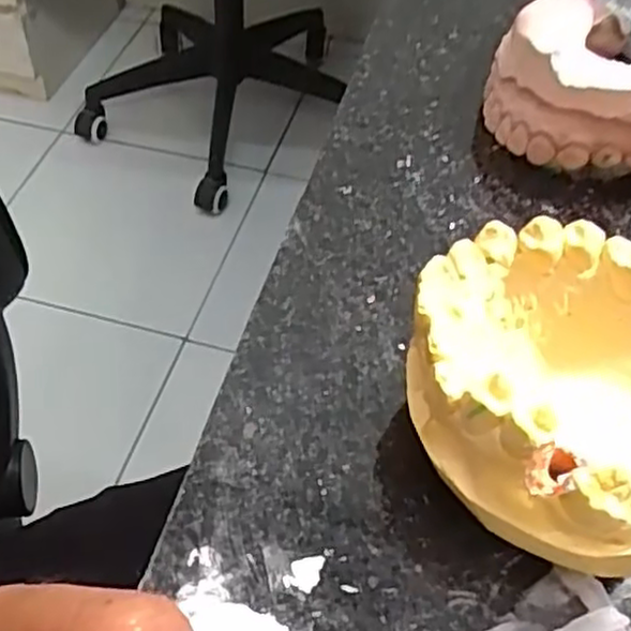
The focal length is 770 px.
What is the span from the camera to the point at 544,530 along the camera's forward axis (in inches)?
4.81

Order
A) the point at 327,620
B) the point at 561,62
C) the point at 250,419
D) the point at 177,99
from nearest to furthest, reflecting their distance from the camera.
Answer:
1. the point at 327,620
2. the point at 250,419
3. the point at 561,62
4. the point at 177,99

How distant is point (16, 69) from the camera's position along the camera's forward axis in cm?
155.5

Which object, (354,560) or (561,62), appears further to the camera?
(561,62)

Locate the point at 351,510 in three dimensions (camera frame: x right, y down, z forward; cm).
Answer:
(0.6, 3.6, 14.0)

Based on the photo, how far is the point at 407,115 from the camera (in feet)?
0.715

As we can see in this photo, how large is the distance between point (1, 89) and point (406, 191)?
63.95 inches

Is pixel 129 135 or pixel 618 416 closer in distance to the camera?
pixel 618 416

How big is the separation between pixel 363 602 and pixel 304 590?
0.033 ft

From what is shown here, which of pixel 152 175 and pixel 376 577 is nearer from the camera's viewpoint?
pixel 376 577

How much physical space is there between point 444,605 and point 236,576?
0.036 meters

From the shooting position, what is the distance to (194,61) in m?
1.529

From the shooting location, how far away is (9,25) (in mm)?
1497

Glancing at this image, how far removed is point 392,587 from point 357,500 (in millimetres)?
17

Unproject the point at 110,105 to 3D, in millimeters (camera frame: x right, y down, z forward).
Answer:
(-397, -402, 1487)

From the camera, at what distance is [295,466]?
14.5 centimetres

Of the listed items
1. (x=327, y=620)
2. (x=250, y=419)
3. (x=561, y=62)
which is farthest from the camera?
(x=561, y=62)

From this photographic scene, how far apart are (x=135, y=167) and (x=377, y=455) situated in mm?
1450

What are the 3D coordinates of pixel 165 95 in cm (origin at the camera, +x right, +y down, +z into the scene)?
(-29.1, -41.8, 149.5)

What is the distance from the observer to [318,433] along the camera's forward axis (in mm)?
150

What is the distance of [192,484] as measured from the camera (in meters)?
0.141

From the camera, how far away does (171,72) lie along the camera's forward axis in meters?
1.485
